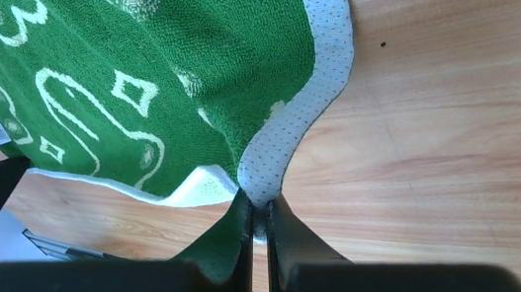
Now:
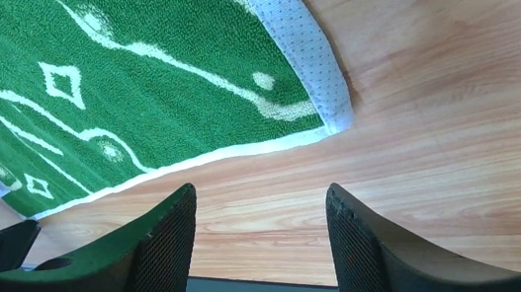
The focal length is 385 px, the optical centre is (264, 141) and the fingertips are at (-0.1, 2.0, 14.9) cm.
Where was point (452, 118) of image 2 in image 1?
[510, 214]
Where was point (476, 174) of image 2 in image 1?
[520, 259]
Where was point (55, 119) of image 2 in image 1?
[107, 113]
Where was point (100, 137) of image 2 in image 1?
[150, 142]
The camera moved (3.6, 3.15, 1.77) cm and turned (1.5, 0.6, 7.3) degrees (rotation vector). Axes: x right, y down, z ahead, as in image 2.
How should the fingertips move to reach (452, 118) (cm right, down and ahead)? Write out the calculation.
In image 1: (510, 214)
Lens distortion: small
Without the rotation = (510, 214) rotated by (-1.5, -0.6, -7.3) degrees = (513, 192)
Parallax in y = 192 - 118 = 74 px
Pixels from centre = 192 - 141 = 51 px
Depth = (focal length × move down - pixels from centre × move ahead) / parallax = (385 × 3.15 - 51 × 1.77) / 74 = (1212.75 - 90.27) / 74 = 1122.48 / 74 = 15.2 cm
Right of the camera = (x - centre x) × depth / focal length = (452 - 264) × 15.2 / 385 = 7.4 cm
Down from the camera = (y - centre y) × depth / focal length = (118 - 141) × 15.2 / 385 = -0.9 cm
From the fingertips = (right, down, depth) - fingertips = (7.4, -0.9, 15.2) - (-0.1, 2.0, 14.9) = (7.5, -2.9, 0.3) cm
Between the fingers? no
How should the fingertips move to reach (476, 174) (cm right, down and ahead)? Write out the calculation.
In image 1: (520, 259)
Lens distortion: small
Without the rotation = (520, 259) rotated by (-1.5, -0.6, -7.3) degrees = (530, 236)
Parallax in y = 236 - 174 = 62 px
Pixels from centre = 236 - 141 = 95 px
Depth = (focal length × move down - pixels from centre × move ahead) / parallax = (385 × 3.15 - 95 × 1.77) / 62 = (1212.75 - 168.15) / 62 = 1044.6 / 62 = 16.8 cm
Right of the camera = (x - centre x) × depth / focal length = (476 - 264) × 16.8 / 385 = 9.3 cm
Down from the camera = (y - centre y) × depth / focal length = (174 - 141) × 16.8 / 385 = 1.4 cm
From the fingertips = (right, down, depth) - fingertips = (9.3, 1.4, 16.8) - (-0.1, 2.0, 14.9) = (9.4, -0.6, 1.9) cm
Between the fingers? no
